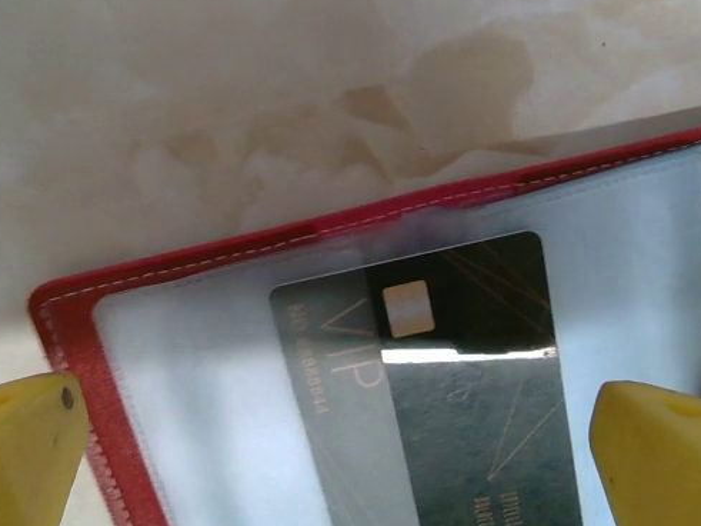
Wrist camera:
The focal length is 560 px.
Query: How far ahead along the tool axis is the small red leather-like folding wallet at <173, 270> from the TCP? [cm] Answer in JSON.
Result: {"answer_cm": 2.8}
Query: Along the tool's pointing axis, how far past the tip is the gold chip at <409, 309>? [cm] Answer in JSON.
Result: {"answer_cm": 2.2}
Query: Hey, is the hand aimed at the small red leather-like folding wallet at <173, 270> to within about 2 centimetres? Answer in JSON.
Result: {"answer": false}
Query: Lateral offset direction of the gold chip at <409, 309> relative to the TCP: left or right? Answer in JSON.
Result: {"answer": "right"}
